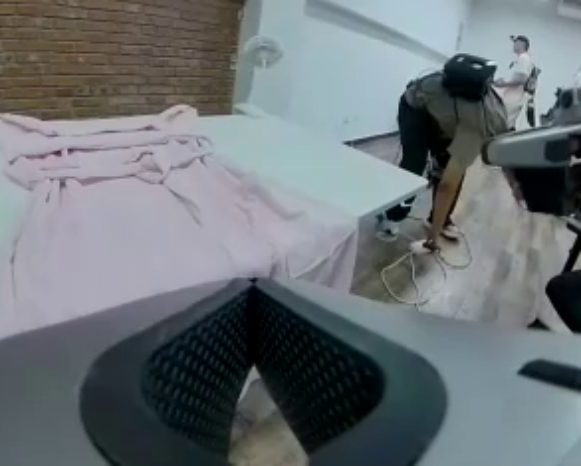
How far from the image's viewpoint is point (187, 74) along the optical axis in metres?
1.60

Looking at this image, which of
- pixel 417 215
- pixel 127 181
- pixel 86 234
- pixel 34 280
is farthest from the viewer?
pixel 417 215

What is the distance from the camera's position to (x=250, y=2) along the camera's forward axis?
1.56m

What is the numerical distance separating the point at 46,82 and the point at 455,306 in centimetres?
230.6

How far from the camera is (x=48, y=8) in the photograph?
0.86 m

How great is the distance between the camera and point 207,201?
0.41 m

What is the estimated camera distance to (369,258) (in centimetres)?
170.0

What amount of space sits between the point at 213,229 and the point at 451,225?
2196mm

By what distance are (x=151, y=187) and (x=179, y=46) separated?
5.045 ft

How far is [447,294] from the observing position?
1.54 m

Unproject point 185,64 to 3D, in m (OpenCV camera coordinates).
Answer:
(-0.641, -1.011, 1.556)

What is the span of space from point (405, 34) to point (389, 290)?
10.981ft

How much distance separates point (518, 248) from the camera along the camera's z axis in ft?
6.72

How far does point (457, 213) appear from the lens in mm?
2432

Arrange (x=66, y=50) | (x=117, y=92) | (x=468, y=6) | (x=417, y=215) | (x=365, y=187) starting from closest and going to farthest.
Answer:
1. (x=365, y=187)
2. (x=66, y=50)
3. (x=117, y=92)
4. (x=417, y=215)
5. (x=468, y=6)

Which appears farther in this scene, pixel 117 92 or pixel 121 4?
pixel 117 92

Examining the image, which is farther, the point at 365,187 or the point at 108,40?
the point at 108,40

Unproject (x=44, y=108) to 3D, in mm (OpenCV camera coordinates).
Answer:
(-1237, -552, 1118)

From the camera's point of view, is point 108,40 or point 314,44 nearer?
point 108,40

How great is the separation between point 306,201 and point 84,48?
1.49 meters

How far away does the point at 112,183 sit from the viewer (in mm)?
387

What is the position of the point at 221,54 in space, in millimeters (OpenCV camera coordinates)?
(-448, -1164, 1699)

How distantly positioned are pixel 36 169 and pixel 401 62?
4367 millimetres
